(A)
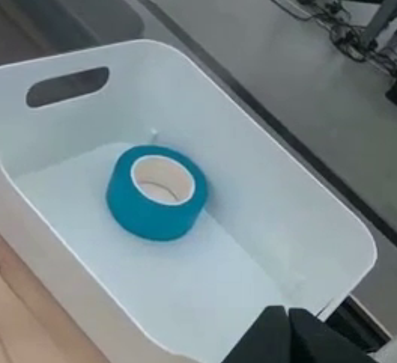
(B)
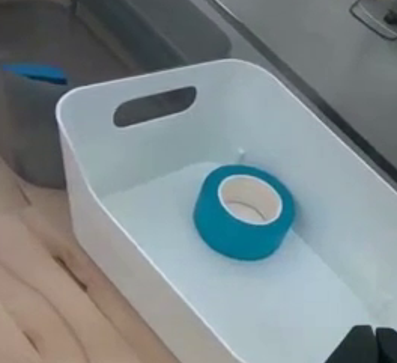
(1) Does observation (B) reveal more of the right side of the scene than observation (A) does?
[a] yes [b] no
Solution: b
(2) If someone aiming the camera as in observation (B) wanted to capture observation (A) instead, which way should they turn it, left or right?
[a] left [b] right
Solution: b
